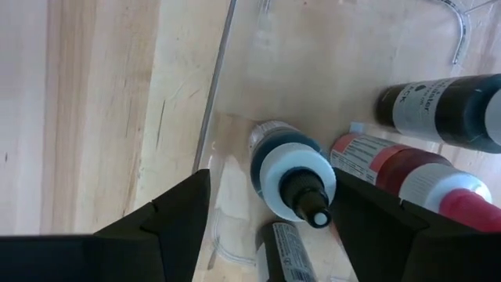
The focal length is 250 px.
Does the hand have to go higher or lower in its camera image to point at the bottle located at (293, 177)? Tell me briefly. Up in the wrist-cam view.
